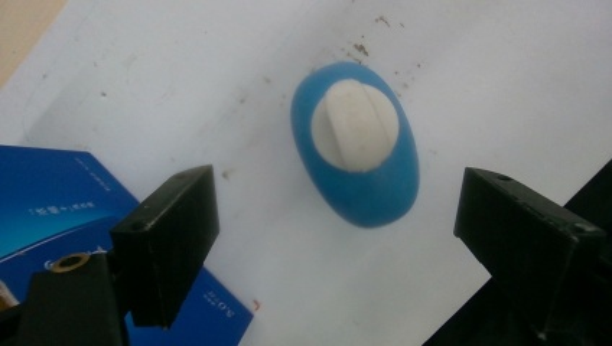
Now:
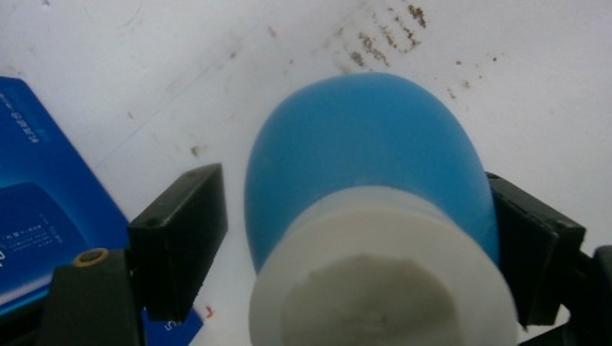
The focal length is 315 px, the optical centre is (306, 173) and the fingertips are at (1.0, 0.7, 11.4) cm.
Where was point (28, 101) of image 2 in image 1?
[95, 166]
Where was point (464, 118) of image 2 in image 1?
[410, 108]
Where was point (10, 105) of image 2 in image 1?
[88, 168]
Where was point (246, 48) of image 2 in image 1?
[250, 94]
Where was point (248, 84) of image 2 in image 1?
[257, 118]
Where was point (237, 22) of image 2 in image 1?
[241, 78]
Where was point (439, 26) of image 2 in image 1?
[377, 53]
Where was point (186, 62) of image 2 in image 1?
[209, 113]
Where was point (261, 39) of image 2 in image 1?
[260, 86]
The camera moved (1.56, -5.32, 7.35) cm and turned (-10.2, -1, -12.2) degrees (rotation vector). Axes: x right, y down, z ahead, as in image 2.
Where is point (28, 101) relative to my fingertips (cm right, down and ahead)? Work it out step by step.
Same point in image 1: (95, 166)
Lens distortion: small
Without the rotation = (95, 166) rotated by (10.2, 1, 12.2) degrees = (108, 65)
Shift in x = 108 - 28 = 80 px
Pixels from centre = 108 - 306 = -198 px
Depth = (focal length * move right - pixels from centre * move ahead) / shift = (315 * 1.56 - (-198) * 7.35) / 80 = (491.4 - (-1455.3)) / 80 = 1946.7 / 80 = 24.3 cm
Right of the camera ~ -21.7 cm
Down from the camera ~ -5.6 cm
Offset = (right, down, depth) - fingertips = (-21.7, -5.6, 24.3) - (1.0, 0.7, 11.4) = (-22.7, -6.3, 12.9) cm
If I closed now, would that point be between the fingertips? no
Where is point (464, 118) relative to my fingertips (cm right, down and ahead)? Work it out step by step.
Same point in image 1: (410, 108)
Lens distortion: small
Without the rotation = (410, 108) rotated by (10.2, 1, 12.2) degrees = (440, 73)
Shift in y = 73 - 118 = -45 px
Pixels from centre = 73 - 173 = -100 px
Depth = (focal length * move down - pixels from centre * move ahead) / shift = (315 * (-5.32) - (-100) * 7.35) / (-45) = (-1675.8 - (-735)) / (-45) = -940.8 / (-45) = 20.9 cm
Right of the camera = (x - centre x) * depth / focal length = (464 - 306) * 20.9 / 315 = 10.5 cm
Down from the camera = (y - centre y) * depth / focal length = (118 - 173) * 20.9 / 315 = -3.6 cm
Offset = (right, down, depth) - fingertips = (10.5, -3.6, 20.9) - (1.0, 0.7, 11.4) = (9.5, -4.3, 9.5) cm
If I closed now, would that point be between the fingertips? no
